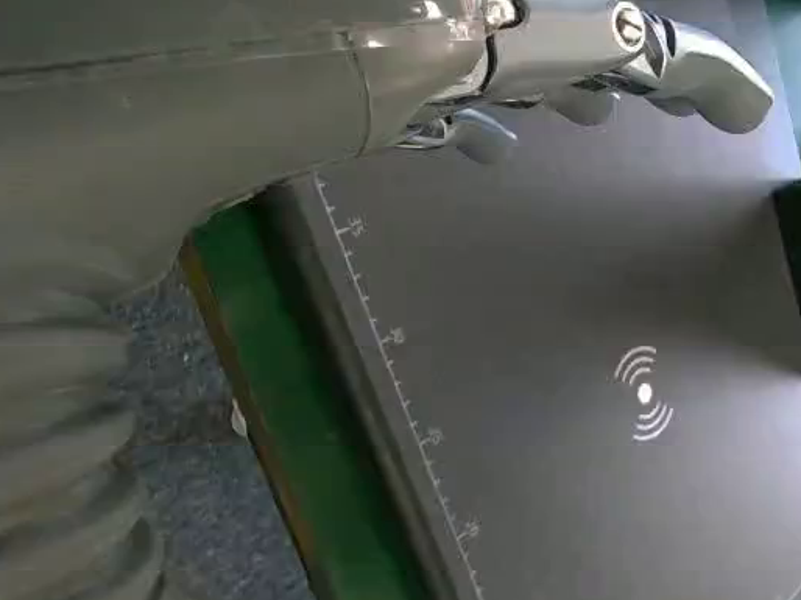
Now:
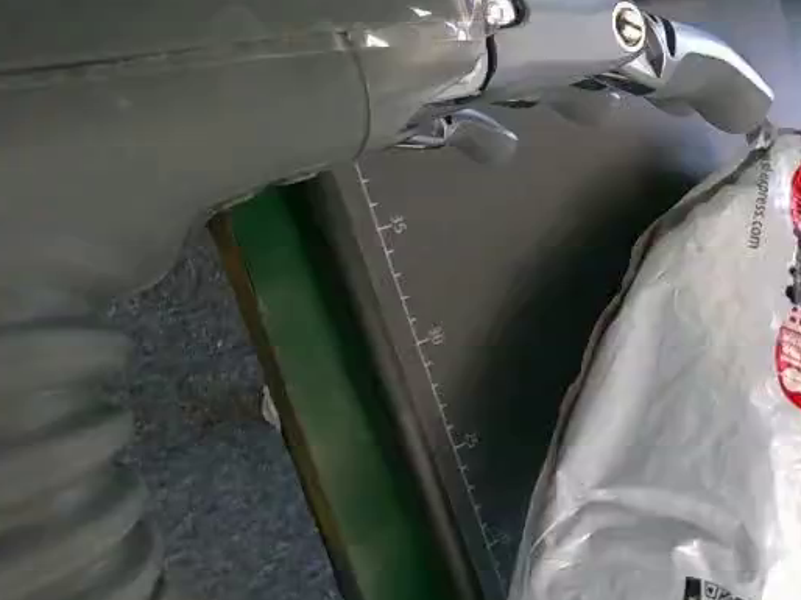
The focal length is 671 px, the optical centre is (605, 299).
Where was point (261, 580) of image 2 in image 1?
[236, 594]
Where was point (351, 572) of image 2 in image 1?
[323, 571]
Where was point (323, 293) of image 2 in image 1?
[285, 298]
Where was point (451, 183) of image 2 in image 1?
[407, 186]
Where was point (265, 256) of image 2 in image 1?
[225, 263]
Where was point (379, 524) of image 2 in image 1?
[349, 522]
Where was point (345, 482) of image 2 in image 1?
[313, 482]
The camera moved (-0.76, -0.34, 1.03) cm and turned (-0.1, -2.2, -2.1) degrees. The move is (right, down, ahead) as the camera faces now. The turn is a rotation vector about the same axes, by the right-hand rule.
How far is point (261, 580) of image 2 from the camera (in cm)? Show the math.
Match in image 1: (236, 594)
Lens distortion: small
Without the rotation = (236, 594) rotated by (0.1, 2.2, 2.1) degrees = (259, 574)
Parallax in y = 574 − 580 = -6 px, too small to triangulate
Depth by eye ≈ 92.2 cm
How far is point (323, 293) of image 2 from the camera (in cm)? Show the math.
Match in image 1: (285, 298)
Lens distortion: small
Without the rotation = (285, 298) rotated by (0.1, 2.2, 2.1) degrees = (316, 286)
Parallax in x = 316 − 323 = -7 px, too small to triangulate
Depth by eye ≈ 28.8 cm
